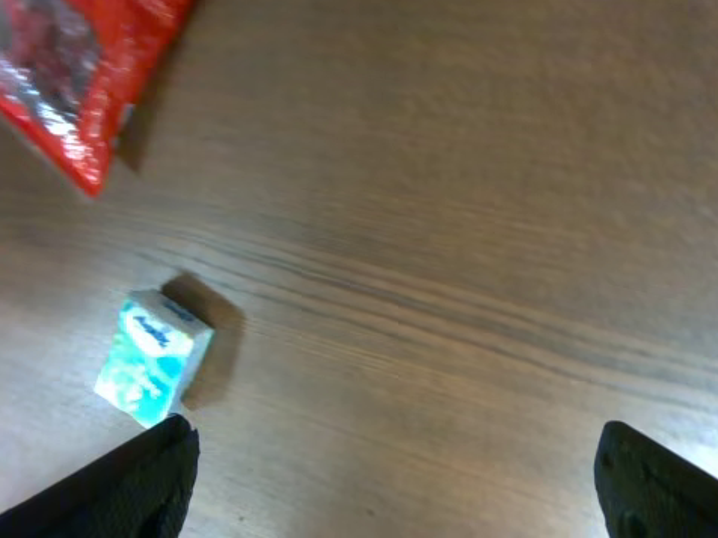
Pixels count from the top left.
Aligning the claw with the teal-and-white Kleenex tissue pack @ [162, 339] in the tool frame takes 138 mm to the left and 89 mm down.
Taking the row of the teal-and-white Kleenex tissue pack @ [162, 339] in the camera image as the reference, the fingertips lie below it.
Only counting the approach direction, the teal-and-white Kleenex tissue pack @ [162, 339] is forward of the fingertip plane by 171 mm.
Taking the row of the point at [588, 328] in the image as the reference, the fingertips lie below it.
